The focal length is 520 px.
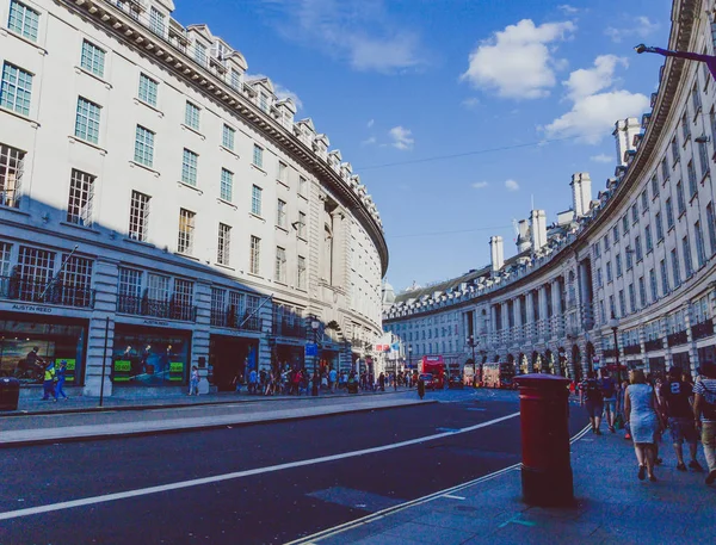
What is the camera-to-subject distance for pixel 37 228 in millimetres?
22109

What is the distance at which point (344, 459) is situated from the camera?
9656mm

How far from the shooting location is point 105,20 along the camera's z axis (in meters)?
26.0

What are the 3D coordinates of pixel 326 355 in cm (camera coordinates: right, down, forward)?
(-281, 741, 4656)

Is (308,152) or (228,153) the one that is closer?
(228,153)

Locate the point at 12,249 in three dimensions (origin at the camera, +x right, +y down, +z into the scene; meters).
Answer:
(-14.09, -0.92, 21.41)

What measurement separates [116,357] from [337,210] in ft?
91.8

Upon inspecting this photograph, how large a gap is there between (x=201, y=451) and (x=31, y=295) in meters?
15.6

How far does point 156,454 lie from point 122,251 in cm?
1842

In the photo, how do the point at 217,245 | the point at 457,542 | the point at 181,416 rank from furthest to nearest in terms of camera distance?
the point at 217,245 → the point at 181,416 → the point at 457,542

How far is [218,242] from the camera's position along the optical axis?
32719mm

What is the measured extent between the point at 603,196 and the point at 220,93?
37.8 m

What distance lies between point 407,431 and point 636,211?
112 ft

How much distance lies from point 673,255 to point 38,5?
3659cm

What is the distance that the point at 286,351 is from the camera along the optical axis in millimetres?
38688

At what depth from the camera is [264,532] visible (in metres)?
5.23

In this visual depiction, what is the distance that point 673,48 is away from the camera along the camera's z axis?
90.0 feet

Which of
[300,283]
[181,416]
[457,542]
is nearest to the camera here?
[457,542]

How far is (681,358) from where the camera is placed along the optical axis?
32188mm

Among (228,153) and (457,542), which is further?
(228,153)

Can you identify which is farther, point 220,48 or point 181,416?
point 220,48

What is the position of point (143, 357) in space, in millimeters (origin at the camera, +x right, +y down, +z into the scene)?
(-10943, 4328, 26812)

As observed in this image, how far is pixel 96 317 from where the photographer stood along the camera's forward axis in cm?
2389
